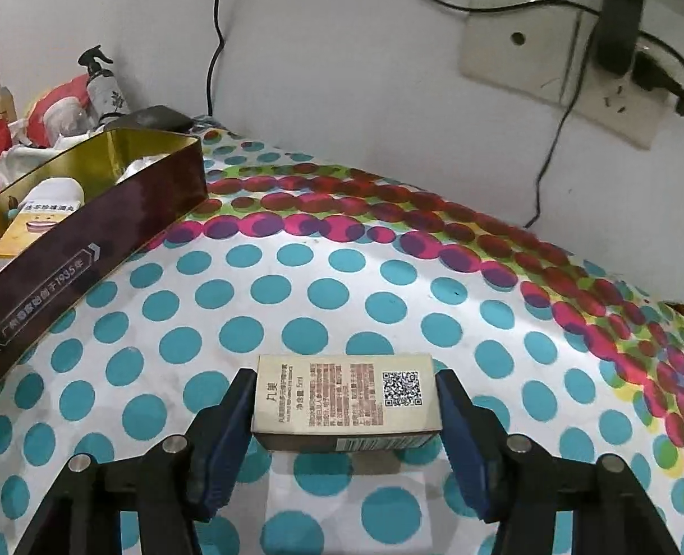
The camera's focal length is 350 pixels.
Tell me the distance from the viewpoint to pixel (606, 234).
Around 23.6 cm
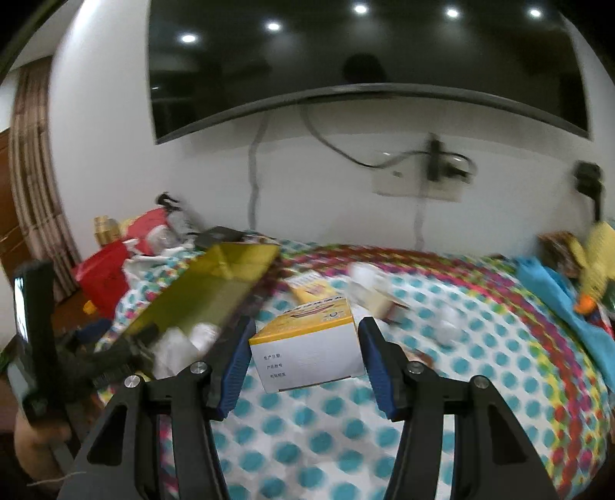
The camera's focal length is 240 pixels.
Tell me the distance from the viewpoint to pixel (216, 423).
Around 19.6 cm
